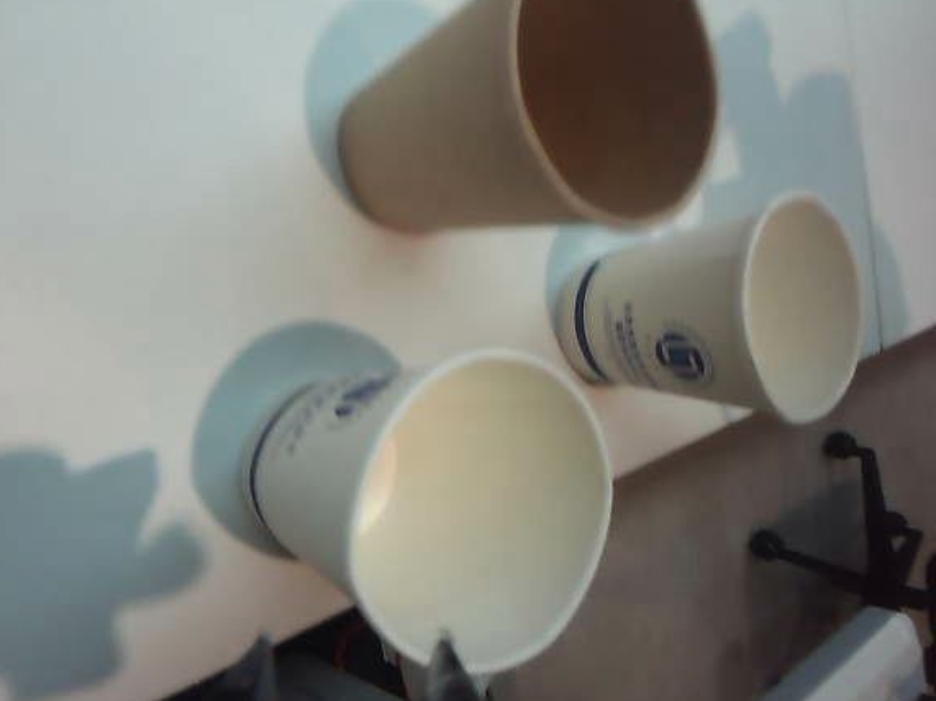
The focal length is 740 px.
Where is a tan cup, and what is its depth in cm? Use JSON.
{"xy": [559, 102], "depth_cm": 21.8}
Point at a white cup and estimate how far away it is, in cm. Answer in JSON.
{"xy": [446, 490], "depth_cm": 22.3}
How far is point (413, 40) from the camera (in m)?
0.252
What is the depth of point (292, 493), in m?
0.179
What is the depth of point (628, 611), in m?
1.413
